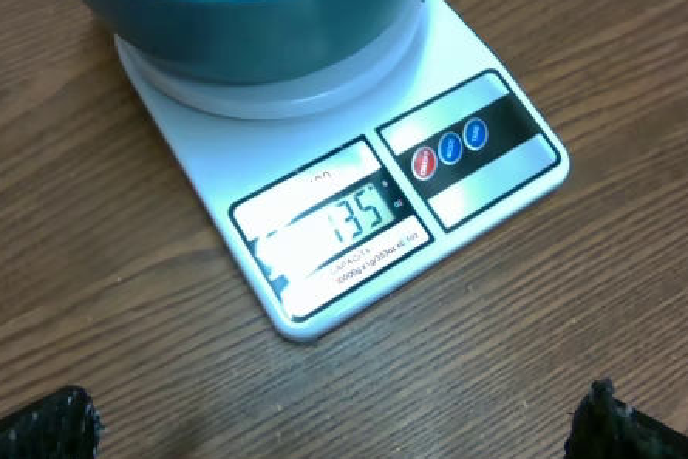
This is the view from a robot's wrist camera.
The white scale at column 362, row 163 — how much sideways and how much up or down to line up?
Right: 0.9 cm and up: 0.7 cm.
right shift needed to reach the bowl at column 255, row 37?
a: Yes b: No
b: No
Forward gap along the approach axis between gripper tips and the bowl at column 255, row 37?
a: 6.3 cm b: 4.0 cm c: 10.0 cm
c: 10.0 cm
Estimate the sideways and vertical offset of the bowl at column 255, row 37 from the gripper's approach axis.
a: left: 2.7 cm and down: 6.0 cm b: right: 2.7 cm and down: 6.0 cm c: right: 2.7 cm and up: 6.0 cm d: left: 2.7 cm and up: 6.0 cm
d: left: 2.7 cm and up: 6.0 cm
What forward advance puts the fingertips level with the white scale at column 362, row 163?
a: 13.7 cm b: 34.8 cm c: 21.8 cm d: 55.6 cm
a: 13.7 cm
